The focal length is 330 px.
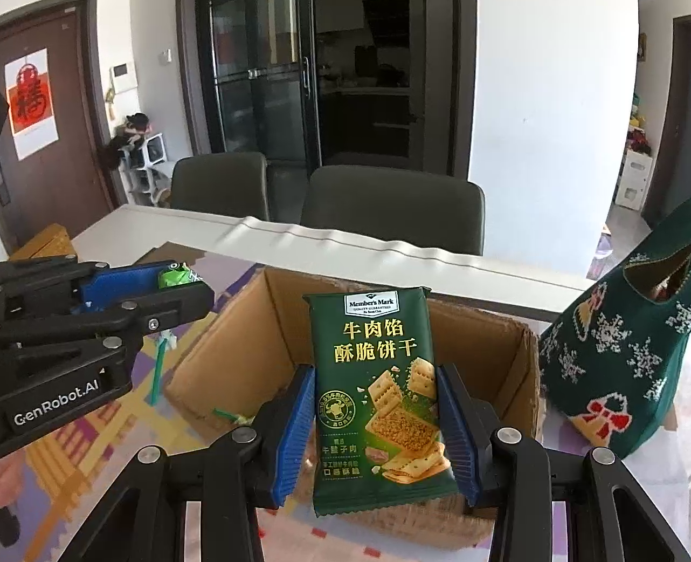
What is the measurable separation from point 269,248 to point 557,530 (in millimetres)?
629

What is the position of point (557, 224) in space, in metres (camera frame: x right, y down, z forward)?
(0.853, -0.232, 1.135)

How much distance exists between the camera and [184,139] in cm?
175.2

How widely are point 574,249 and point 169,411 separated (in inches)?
57.32

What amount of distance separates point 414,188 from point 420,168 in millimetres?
1058

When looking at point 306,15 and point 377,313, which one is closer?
point 377,313

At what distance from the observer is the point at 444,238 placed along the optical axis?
23.71 inches

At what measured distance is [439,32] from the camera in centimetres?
106.3

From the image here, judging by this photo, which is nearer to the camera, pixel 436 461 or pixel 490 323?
pixel 436 461

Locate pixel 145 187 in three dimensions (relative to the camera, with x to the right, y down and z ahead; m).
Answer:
(-1.339, -0.613, 1.862)

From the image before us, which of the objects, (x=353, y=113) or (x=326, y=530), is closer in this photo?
(x=326, y=530)

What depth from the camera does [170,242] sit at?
69.8cm

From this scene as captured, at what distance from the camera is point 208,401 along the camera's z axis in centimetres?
24.4

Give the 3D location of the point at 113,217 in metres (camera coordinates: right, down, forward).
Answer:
(-0.781, -0.209, 0.900)

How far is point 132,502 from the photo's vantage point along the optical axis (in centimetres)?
5.2

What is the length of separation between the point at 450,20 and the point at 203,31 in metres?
1.341

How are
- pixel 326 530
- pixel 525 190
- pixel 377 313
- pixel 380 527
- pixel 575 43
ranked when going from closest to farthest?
pixel 377 313 < pixel 380 527 < pixel 326 530 < pixel 575 43 < pixel 525 190

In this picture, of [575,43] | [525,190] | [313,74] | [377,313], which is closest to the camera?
[377,313]

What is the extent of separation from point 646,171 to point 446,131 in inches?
101.13

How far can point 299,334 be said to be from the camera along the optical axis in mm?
334

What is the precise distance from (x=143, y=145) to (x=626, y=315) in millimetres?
2302

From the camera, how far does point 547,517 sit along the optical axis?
0.044m

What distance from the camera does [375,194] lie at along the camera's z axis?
64.0cm
